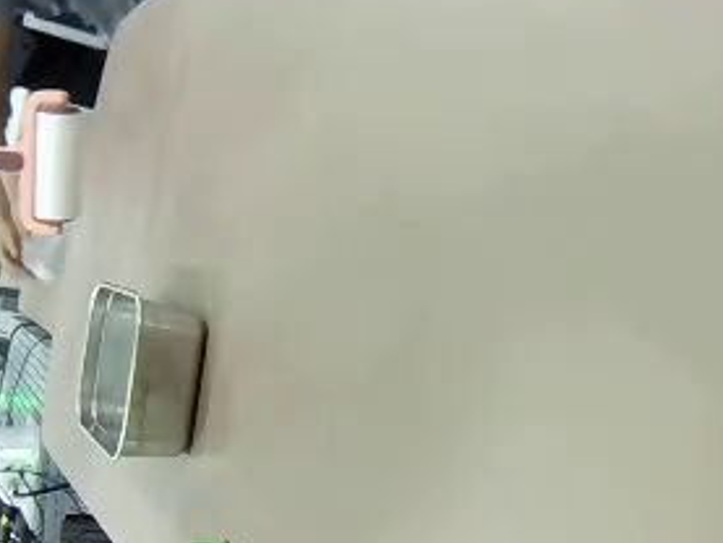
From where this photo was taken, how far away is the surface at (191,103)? approx. 0.868 m
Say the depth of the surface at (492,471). approx. 0.381 m
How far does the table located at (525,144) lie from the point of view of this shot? approx. 0.398 m
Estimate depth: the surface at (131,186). approx. 1.012 m
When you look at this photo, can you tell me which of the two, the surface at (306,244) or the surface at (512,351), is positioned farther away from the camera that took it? the surface at (306,244)
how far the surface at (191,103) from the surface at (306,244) approx. 0.346 m
